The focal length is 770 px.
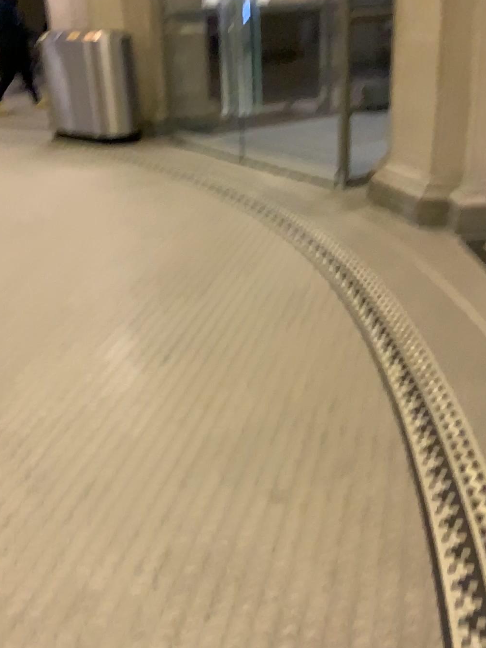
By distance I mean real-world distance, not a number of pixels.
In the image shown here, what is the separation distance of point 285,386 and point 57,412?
0.83m

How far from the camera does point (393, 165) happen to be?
5050 mm

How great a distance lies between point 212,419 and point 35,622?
3.29 ft

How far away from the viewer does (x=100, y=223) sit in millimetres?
4961

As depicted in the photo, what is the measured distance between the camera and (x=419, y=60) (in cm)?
464

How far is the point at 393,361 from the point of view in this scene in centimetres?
300

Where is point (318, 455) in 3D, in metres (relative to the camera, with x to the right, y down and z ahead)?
(0.24, 0.41, 2.40)

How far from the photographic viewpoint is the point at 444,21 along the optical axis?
172 inches

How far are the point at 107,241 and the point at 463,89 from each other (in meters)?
2.19

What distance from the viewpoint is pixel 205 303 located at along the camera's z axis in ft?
11.9

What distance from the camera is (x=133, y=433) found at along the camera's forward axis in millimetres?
2559

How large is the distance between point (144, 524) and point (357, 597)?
0.63 metres

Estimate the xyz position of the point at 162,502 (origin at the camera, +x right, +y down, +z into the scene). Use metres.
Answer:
(-0.23, 0.52, 2.20)

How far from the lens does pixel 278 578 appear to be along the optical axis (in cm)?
189

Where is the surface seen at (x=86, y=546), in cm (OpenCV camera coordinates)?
(-42, 60, 204)

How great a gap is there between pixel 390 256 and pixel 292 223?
0.82 metres

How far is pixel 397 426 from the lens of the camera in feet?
8.34
